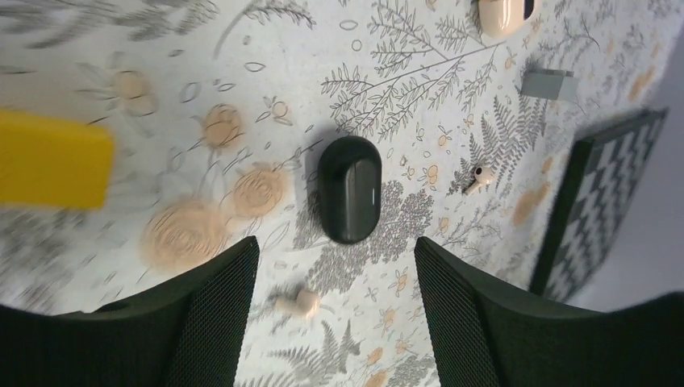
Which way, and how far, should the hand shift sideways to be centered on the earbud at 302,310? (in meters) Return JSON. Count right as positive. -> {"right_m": -0.023}
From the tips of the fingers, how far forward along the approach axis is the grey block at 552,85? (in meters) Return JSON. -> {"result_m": 0.170}
